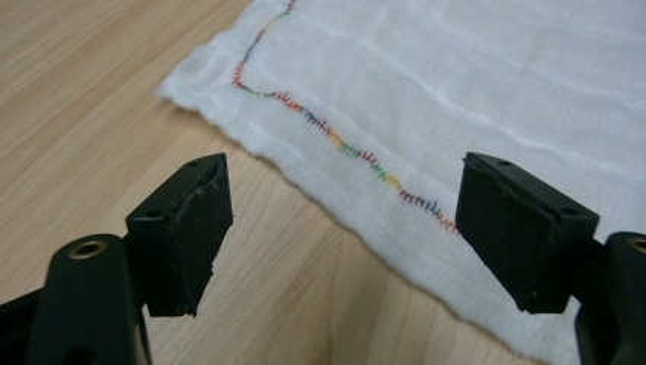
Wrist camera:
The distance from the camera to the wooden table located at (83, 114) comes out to 17.7 cm.
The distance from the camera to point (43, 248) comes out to 14.5 cm.
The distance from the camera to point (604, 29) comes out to 19.1 cm.
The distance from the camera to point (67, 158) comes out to 16.5 cm.
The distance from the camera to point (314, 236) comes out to 14.3 cm.
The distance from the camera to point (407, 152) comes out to 15.9 cm.
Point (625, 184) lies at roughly 14.9 cm from the camera.
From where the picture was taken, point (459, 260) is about 13.6 cm away.
